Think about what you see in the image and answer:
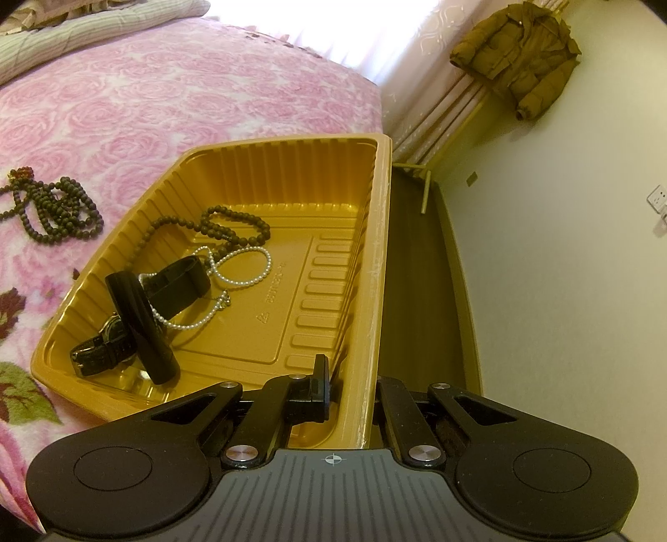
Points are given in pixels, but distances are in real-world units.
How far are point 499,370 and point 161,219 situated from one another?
3.909 ft

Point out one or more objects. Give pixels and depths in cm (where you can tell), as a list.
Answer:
- pearl necklace (245,271)
- dark bead string (233,225)
- dark bead necklace (53,209)
- black bangle (141,321)
- black watch (104,342): 15.9 cm
- coat (517,54): 104.2 cm

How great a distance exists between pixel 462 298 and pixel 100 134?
147.5cm

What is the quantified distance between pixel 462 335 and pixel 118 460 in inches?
55.97

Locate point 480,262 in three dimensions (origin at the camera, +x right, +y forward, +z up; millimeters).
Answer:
(709, 1382, 125)

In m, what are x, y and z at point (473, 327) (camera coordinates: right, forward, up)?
(0.620, 1.279, -0.169)

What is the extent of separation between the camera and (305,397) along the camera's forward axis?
0.09 meters

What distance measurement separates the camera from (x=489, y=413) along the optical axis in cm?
7.0

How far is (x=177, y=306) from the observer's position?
193 millimetres

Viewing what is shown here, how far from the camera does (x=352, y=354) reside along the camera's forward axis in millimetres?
118

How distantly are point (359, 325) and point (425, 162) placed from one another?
1.94 meters

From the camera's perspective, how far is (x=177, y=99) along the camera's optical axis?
1.383 feet

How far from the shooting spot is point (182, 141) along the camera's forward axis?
1.167ft

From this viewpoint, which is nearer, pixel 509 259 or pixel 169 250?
pixel 169 250

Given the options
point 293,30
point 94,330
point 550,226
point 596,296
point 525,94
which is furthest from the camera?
point 293,30

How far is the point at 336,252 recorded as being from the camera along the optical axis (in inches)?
9.61

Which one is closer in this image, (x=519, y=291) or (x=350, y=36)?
(x=519, y=291)

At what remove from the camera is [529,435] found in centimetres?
5.6
